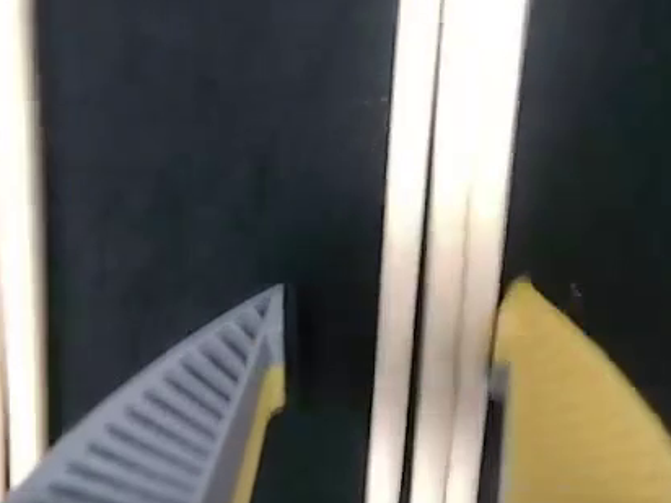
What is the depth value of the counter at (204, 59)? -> 4.8 in
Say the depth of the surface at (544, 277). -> 5.2 in
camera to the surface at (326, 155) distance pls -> 5.0 in
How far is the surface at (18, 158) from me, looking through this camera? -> 5.0 in
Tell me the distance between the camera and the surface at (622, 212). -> 5.0 in
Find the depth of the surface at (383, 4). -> 4.6 in
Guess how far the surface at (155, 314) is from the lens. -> 5.5 in
